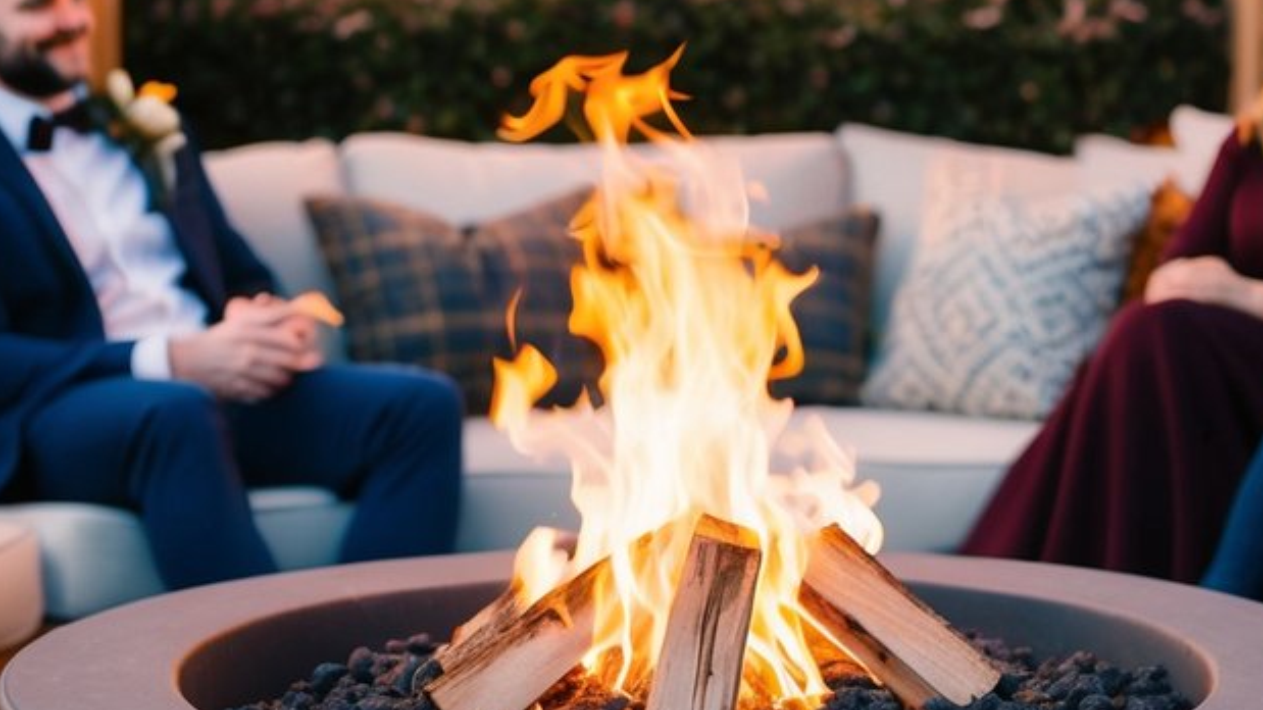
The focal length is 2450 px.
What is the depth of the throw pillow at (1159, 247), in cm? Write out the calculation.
Edges: (1179, 186), (1122, 303)
Real size ≈ 23.5 cm
Apparent size = sqrt((1179 - 1122)^2 + (303 - 186)^2) = 130 px
Distance from the camera = focal length * real size / apparent size = 2450 * 23.5 / 130 = 442.9 cm
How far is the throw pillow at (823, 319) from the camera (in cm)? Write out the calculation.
Edges: (850, 209), (837, 407)
Real size ≈ 35.7 cm
Apparent size = sqrt((850 - 837)^2 + (407 - 209)^2) = 198 px
Distance from the camera = focal length * real size / apparent size = 2450 * 35.7 / 198 = 441.7 cm
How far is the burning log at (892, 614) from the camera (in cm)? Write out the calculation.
Edges: (809, 543), (985, 695)
Real size ≈ 22.0 cm
Apparent size = sqrt((985 - 809)^2 + (695 - 543)^2) = 233 px
Distance from the camera = focal length * real size / apparent size = 2450 * 22.0 / 233 = 231.3 cm
